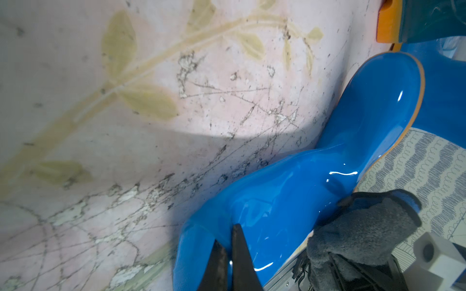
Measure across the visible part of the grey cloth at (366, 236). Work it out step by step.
Physical span ≈ 14.0 cm
Edge pixels: (310, 267), (412, 212)
Apparent span = √((412 − 310)² + (267 − 212)²) = 116 px
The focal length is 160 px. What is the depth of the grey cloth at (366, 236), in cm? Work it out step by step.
Distance from the camera = focal length × physical span / apparent span = 160 × 14.0 / 116 = 19.3 cm
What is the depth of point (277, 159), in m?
0.191
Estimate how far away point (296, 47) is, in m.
0.147
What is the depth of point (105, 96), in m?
0.074
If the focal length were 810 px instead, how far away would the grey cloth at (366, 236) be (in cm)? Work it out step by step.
Distance from the camera = focal length × physical span / apparent span = 810 × 14.0 / 116 = 97.8 cm
